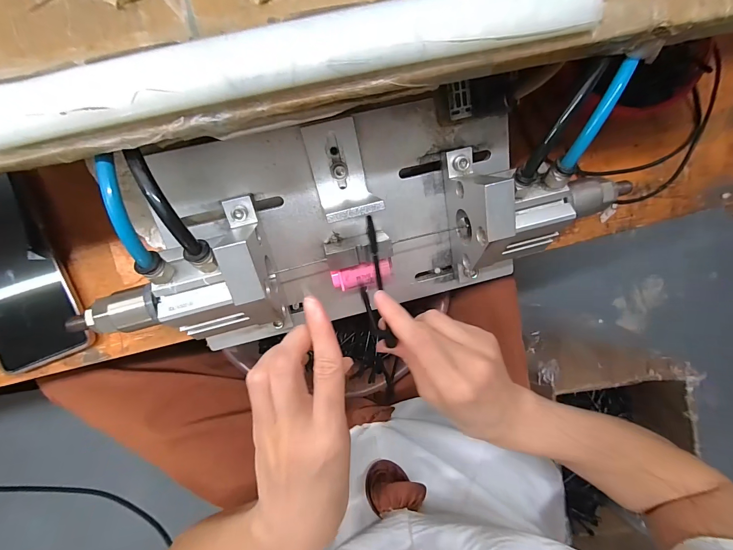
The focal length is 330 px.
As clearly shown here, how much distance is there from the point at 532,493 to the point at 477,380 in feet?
0.79

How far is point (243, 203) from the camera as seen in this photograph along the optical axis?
0.24m

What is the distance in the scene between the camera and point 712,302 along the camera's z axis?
117.6cm

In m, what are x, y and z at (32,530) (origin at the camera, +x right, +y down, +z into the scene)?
(-1.513, 1.156, 1.509)

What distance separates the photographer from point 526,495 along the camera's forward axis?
1.140ft

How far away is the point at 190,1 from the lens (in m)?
0.16

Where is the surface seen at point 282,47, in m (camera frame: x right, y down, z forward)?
(-0.037, -0.101, 0.148)

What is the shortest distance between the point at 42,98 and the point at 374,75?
0.481 feet

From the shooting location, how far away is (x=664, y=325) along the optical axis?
132.8 cm

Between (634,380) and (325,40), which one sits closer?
(325,40)

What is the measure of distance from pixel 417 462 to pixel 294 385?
0.752 feet

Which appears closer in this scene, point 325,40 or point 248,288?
point 325,40

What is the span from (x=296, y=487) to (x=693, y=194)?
17.30 inches

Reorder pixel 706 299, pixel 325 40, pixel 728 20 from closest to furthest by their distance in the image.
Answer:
pixel 325 40, pixel 728 20, pixel 706 299

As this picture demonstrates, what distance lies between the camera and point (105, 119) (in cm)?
14.8

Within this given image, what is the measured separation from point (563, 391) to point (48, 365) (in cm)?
72.9

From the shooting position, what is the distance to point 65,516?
161.6 centimetres

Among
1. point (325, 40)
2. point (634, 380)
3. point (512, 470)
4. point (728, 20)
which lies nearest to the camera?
point (325, 40)

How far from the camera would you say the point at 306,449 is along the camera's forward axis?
0.18 meters

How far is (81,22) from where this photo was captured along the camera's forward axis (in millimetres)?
155

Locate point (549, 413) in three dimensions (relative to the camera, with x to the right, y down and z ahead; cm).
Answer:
(14.4, 10.9, 26.3)

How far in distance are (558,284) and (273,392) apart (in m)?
0.89
